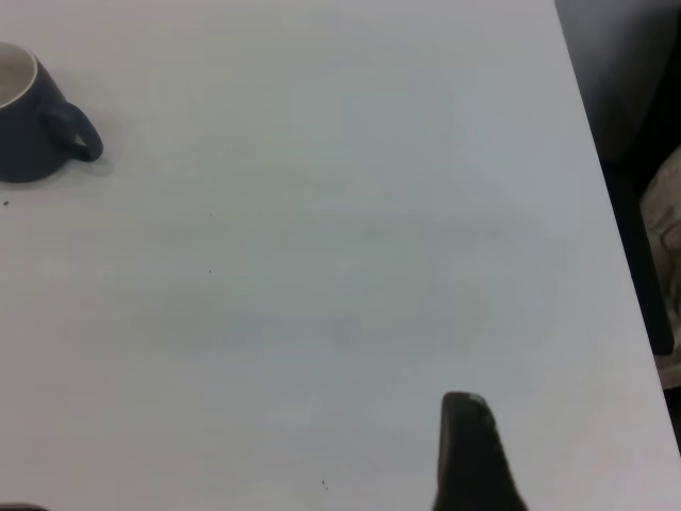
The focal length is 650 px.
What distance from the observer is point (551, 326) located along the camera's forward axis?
511 millimetres

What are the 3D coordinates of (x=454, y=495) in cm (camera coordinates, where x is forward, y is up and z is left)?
(9.0, -3.2, -1.7)

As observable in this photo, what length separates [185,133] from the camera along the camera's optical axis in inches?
23.36

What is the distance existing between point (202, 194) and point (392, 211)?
0.541 ft

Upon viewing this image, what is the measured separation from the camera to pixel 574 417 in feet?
1.565

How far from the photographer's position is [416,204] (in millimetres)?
562

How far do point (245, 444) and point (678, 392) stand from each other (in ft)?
2.046

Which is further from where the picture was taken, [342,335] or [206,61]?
[206,61]

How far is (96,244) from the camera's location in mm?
537

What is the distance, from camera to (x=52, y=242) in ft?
1.762

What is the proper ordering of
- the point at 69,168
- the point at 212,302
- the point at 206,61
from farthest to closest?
the point at 206,61 → the point at 69,168 → the point at 212,302

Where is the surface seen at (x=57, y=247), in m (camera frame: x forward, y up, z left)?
(0.534, 0.011, 0.226)

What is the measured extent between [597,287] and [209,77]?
401mm

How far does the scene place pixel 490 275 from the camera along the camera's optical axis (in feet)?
1.744

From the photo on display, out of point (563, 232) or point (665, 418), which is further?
point (563, 232)

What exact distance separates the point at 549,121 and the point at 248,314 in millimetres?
335

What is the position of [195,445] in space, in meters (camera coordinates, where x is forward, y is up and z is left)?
(0.462, -0.131, 0.099)

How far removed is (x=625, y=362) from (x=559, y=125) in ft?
0.762

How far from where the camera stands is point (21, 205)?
553 mm

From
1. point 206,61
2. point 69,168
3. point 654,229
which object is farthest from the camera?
point 654,229

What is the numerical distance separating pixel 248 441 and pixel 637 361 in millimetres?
300

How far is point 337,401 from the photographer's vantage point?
1.570 feet

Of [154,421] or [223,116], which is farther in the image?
[223,116]
